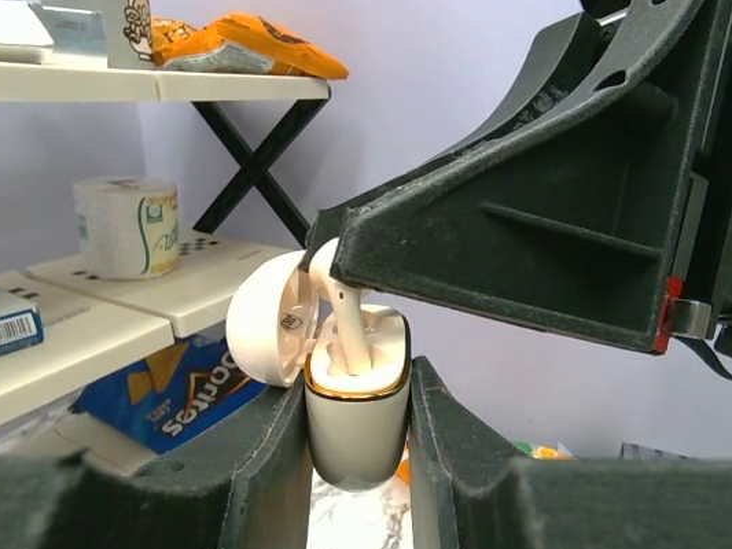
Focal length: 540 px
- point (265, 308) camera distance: 11.1 cm
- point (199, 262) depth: 64.4 cm
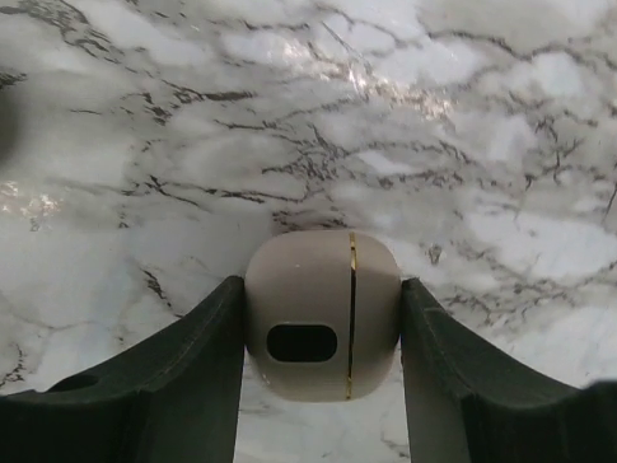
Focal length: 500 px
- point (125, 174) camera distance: 13.8 cm
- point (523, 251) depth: 17.9 cm
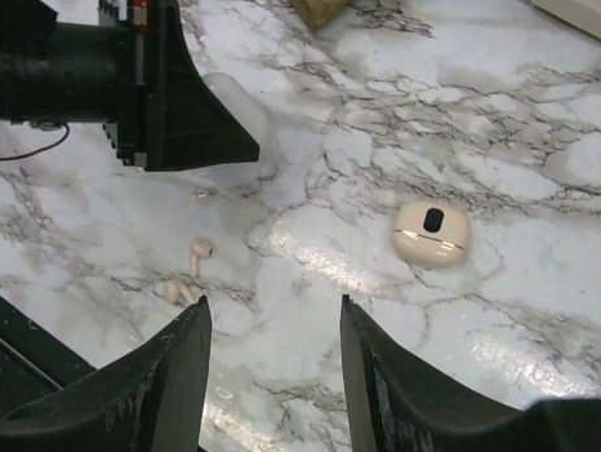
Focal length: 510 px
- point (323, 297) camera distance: 38.2 cm
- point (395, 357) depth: 10.1 cm
